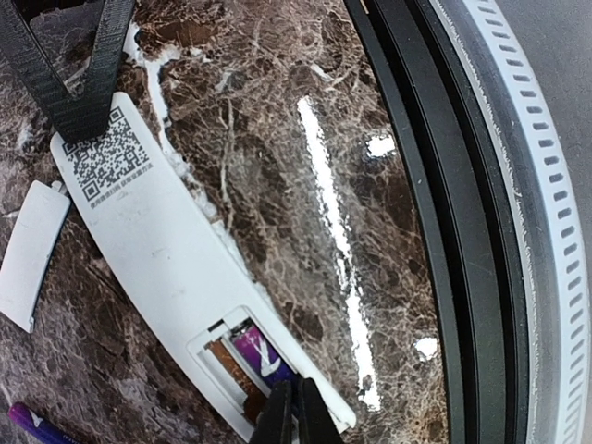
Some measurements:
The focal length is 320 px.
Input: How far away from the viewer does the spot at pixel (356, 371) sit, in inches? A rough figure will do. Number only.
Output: 5
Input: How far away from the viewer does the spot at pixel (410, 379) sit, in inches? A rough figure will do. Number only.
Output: 5
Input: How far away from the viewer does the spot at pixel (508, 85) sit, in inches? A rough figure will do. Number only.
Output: 6
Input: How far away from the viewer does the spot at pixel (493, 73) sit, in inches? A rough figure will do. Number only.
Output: 6
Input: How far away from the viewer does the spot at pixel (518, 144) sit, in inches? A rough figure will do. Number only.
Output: 5
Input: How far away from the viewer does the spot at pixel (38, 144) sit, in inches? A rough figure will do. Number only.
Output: 4
